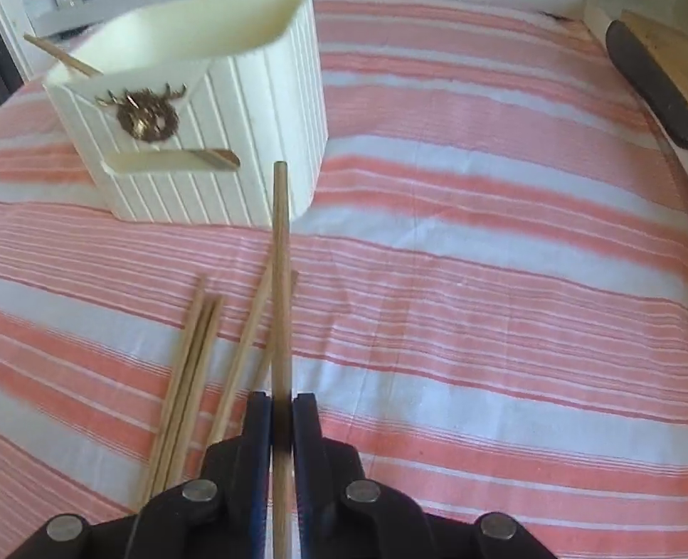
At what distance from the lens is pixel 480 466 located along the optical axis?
190 mm

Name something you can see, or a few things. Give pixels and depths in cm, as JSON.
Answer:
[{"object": "pink striped cloth", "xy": [500, 295], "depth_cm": 24.6}, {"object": "wooden chopstick", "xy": [281, 281], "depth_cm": 14.8}, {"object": "cream utensil box", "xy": [215, 117], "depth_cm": 21.5}]

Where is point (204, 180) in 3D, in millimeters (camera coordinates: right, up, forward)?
(-85, 62, 255)

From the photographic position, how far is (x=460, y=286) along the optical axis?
25.2 cm

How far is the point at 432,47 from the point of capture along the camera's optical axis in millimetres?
442

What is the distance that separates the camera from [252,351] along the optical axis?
23.1cm

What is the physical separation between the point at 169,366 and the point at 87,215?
0.166 m

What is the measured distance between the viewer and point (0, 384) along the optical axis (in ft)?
0.708

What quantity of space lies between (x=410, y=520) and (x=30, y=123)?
0.572 metres

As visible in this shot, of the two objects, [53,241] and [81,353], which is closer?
[81,353]

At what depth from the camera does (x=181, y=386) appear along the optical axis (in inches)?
8.53

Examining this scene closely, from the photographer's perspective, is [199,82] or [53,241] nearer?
[199,82]

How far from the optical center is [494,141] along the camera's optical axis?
33.0 cm

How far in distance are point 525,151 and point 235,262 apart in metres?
0.242

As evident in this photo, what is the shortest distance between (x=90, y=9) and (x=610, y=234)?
0.883m

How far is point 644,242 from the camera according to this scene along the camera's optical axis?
0.268m

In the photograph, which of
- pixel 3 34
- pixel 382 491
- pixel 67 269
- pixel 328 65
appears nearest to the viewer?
pixel 382 491

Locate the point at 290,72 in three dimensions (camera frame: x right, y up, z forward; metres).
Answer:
(-0.026, 0.111, 0.214)
